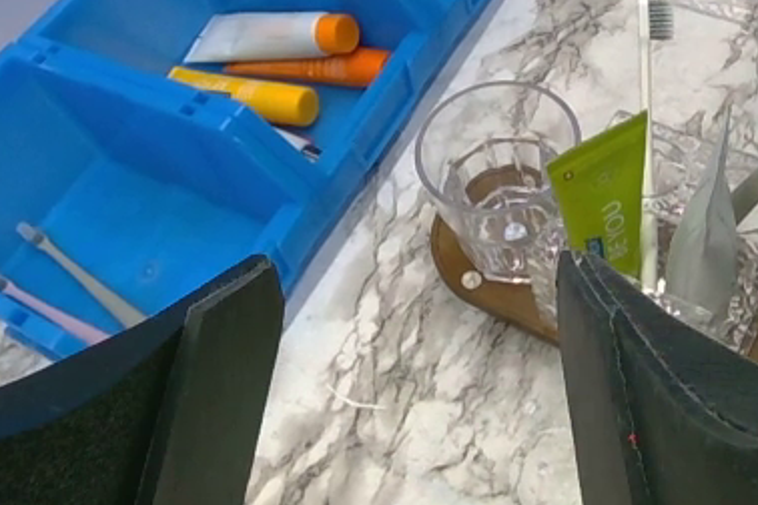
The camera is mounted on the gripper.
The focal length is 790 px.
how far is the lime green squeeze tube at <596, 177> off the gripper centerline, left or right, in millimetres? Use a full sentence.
Relative to the jaws, the side-to-side position of the lime green squeeze tube at <596, 177> is 66 millimetres to the right.
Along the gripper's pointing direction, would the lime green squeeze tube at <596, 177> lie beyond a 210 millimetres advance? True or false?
false
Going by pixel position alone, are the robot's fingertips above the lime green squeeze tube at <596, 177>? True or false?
False.
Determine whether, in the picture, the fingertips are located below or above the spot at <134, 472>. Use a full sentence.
The fingertips appear above the spot at <134, 472> in the picture.
